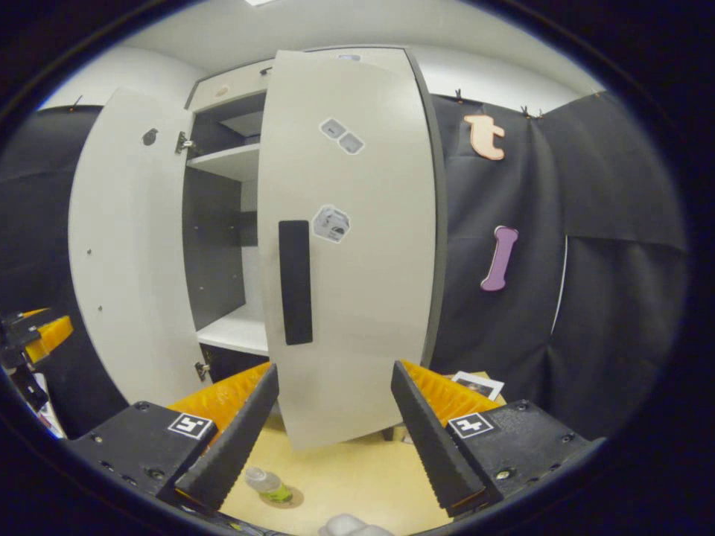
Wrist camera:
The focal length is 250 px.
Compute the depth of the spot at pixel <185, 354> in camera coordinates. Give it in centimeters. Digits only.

38.4

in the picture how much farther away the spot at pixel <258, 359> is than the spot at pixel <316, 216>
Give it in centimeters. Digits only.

41.0

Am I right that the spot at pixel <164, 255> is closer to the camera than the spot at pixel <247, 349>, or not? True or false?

True

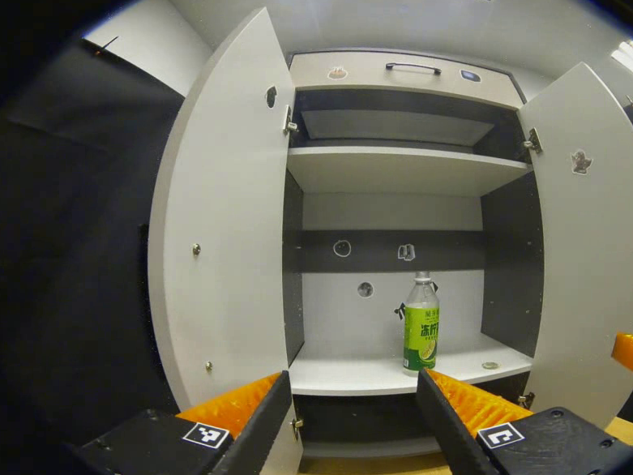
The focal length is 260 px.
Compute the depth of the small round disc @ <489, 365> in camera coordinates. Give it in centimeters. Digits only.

35.2

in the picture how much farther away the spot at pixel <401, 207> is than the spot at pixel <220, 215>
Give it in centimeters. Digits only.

41.7

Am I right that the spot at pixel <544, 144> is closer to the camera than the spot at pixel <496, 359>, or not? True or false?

True

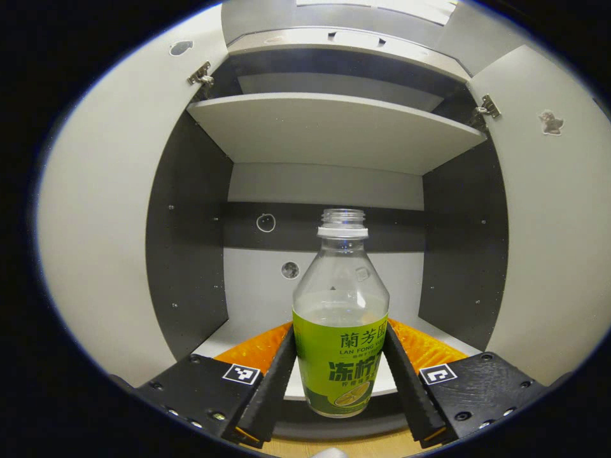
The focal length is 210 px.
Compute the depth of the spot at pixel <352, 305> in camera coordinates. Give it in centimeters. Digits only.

9.7

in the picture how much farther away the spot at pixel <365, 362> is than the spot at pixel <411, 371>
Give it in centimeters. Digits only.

3.0

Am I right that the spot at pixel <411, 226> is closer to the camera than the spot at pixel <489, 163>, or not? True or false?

False

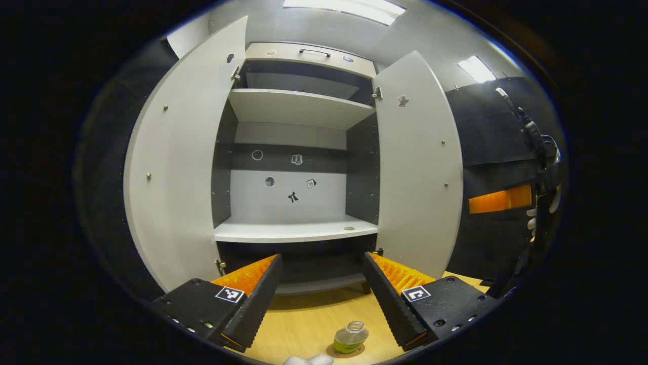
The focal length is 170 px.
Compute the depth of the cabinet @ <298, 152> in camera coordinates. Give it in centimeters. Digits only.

63.9

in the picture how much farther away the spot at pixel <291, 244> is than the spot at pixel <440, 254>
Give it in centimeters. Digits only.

37.0

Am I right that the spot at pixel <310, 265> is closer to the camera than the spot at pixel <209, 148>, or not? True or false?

False

